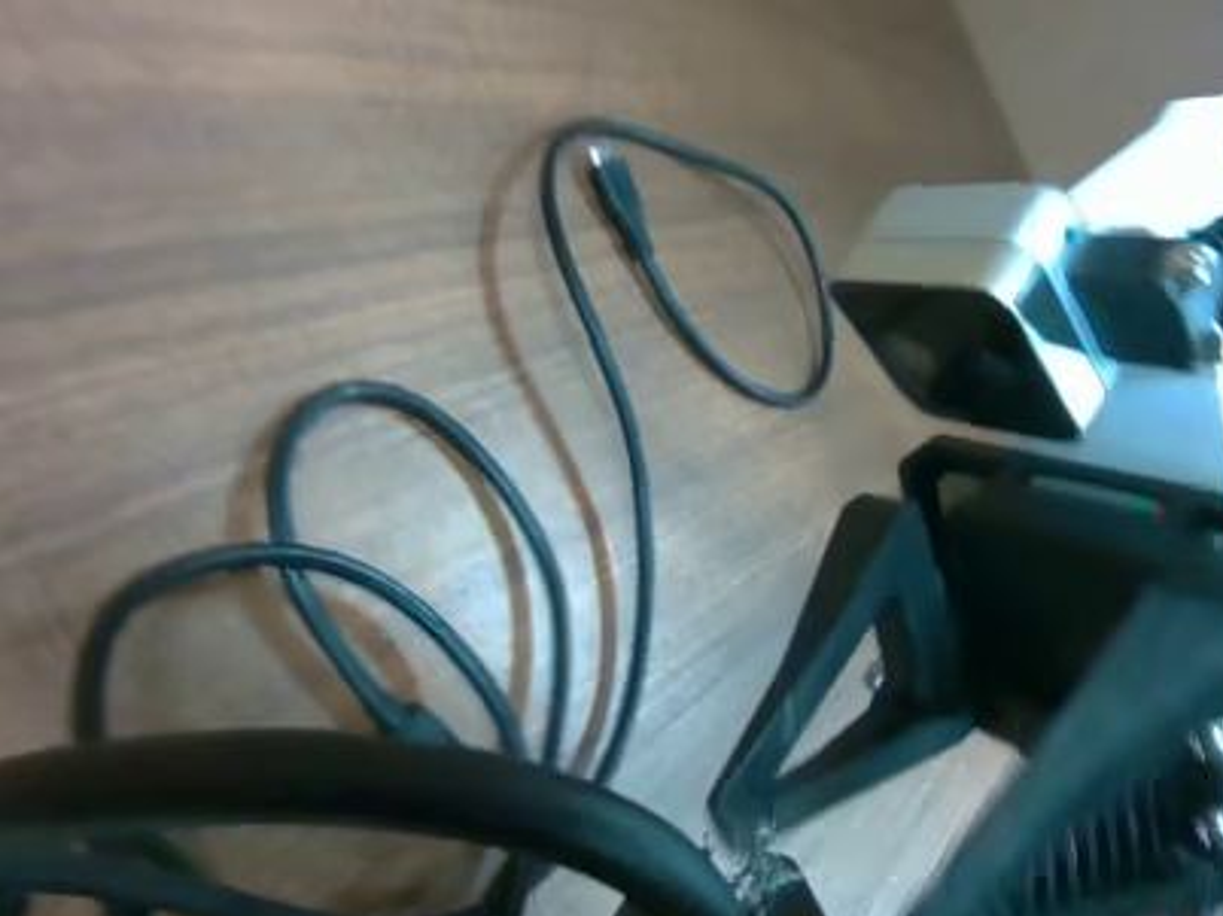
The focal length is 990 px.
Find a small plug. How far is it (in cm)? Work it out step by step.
Pixel: (609, 171)
Endpoints: (599, 145), (640, 259)
Apparent size = sqrt((640 - 599)**2 + (259 - 145)**2) = 121 px
Actual size ~ 4.8 cm
Distance from the camera = focal length * actual size / apparent size = 990 * 4.8 / 121 = 39.3 cm
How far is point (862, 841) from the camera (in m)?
0.390
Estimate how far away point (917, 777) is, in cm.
43.8
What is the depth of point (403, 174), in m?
0.304
